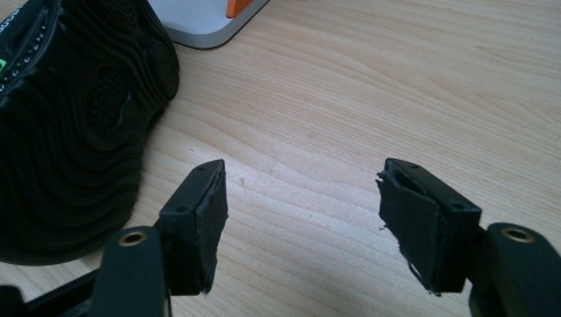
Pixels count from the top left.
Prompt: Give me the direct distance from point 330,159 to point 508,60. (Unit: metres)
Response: 0.169 metres

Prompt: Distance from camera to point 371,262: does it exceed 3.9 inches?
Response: yep

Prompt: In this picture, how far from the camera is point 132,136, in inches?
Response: 6.3 inches

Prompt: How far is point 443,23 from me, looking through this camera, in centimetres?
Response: 24.8 centimetres

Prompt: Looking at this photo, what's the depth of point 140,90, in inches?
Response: 6.6 inches

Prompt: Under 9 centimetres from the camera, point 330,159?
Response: nope

